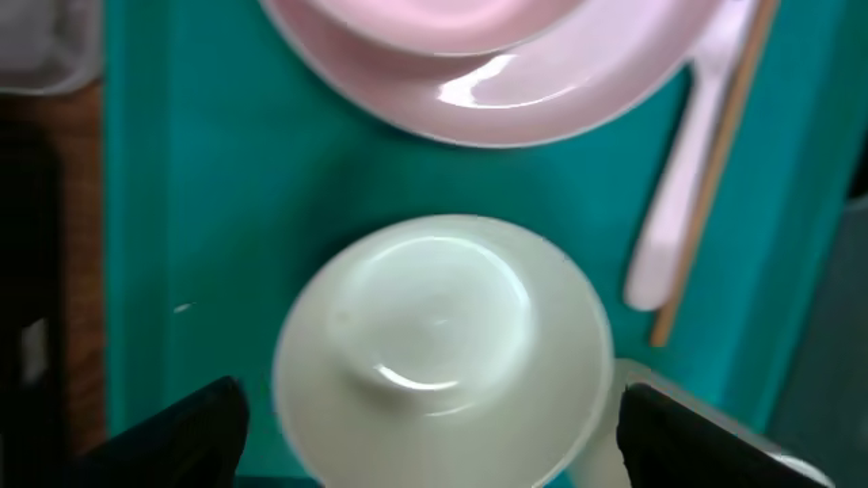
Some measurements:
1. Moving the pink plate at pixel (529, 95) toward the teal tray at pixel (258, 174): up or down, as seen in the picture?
down
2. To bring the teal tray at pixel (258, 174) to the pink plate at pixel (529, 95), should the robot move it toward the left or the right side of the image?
right
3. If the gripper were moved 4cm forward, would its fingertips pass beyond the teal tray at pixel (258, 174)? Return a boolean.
false
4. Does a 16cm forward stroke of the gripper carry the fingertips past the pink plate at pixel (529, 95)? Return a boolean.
true
